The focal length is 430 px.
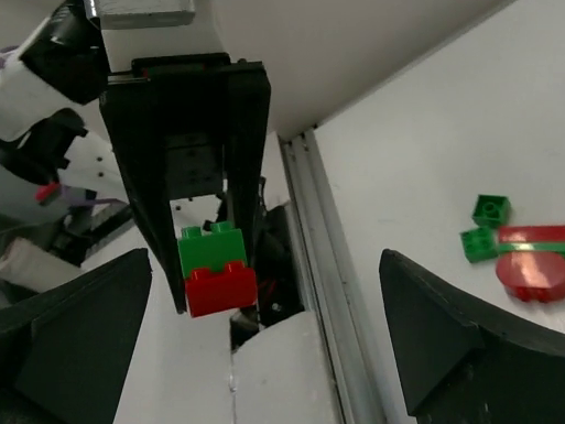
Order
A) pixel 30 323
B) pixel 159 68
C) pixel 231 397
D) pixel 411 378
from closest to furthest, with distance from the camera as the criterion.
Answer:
pixel 30 323, pixel 411 378, pixel 159 68, pixel 231 397

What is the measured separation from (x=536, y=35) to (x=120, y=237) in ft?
2.959

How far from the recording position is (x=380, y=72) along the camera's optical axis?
0.788 m

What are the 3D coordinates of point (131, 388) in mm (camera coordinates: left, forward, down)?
(254, 728, 296)

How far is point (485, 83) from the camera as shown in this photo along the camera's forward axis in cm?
60.7

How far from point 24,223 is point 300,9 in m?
2.529

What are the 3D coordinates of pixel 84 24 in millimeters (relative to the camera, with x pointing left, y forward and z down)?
(136, 291, -129)

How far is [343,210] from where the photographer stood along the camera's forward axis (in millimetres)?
645

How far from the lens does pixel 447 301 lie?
0.317ft

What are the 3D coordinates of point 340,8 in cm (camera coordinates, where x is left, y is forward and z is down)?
(-9.6, 70.1, -33.5)

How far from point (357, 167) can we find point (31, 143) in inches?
17.47

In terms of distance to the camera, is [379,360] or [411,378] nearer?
[411,378]

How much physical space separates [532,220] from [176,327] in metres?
0.558

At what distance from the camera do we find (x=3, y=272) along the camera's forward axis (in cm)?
83.6

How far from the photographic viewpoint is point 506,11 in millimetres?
654

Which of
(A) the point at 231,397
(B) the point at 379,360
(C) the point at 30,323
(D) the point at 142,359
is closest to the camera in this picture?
(C) the point at 30,323

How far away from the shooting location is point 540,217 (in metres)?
0.466

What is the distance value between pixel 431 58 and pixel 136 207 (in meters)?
0.623

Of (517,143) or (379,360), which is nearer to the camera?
(379,360)

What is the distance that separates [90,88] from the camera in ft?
1.060

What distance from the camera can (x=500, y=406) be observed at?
6.8cm

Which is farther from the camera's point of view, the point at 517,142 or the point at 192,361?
the point at 192,361

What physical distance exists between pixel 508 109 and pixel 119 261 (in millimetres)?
574
